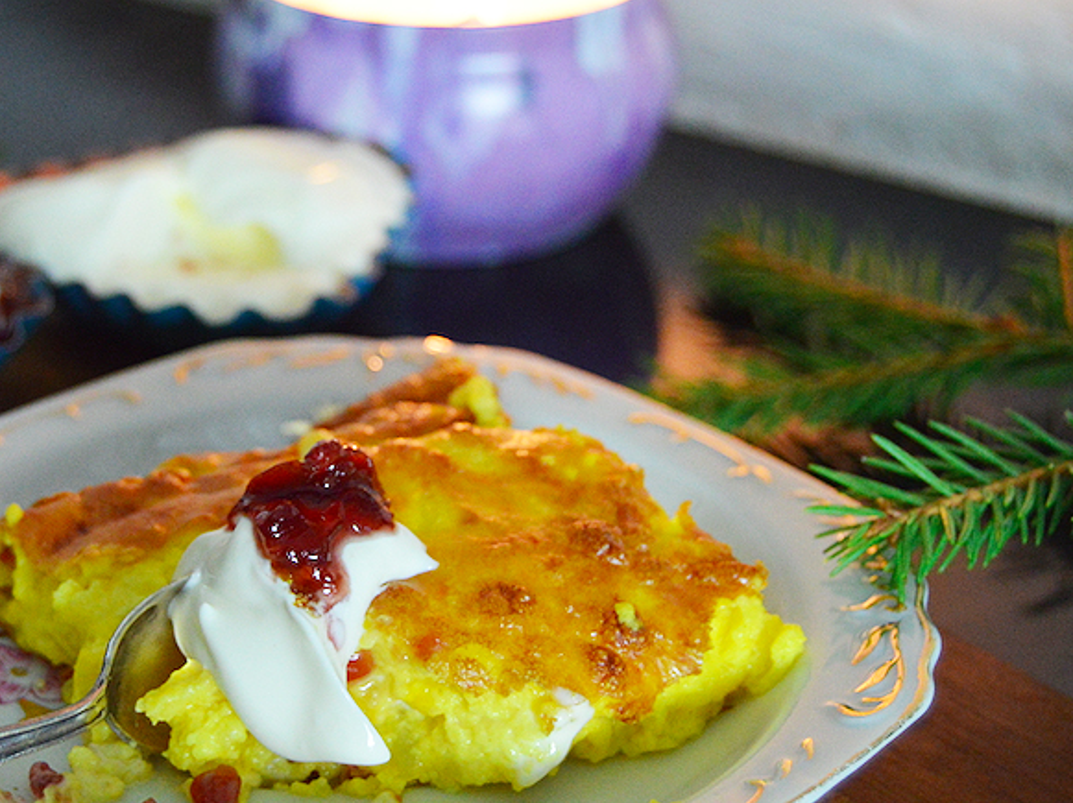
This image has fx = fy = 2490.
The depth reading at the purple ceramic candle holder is 19.6 inches.
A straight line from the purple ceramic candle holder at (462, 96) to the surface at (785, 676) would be 6.7 inches long.
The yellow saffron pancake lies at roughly 14.1 inches from the camera.
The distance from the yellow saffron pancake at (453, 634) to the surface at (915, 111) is 9.9 inches.
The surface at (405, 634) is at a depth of 14.1 inches.
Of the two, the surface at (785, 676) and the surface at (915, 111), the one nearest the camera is the surface at (785, 676).
